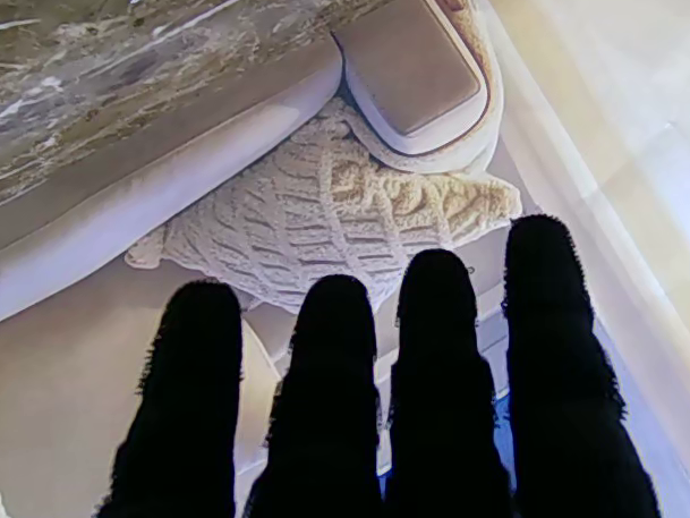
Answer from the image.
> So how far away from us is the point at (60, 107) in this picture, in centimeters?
Around 38.6 cm
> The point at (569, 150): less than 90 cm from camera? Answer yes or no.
Yes
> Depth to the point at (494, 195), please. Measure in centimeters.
Around 48.1 cm
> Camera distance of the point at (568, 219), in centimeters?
Around 47.4 cm
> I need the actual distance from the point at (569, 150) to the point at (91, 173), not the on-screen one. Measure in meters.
Around 0.383 m
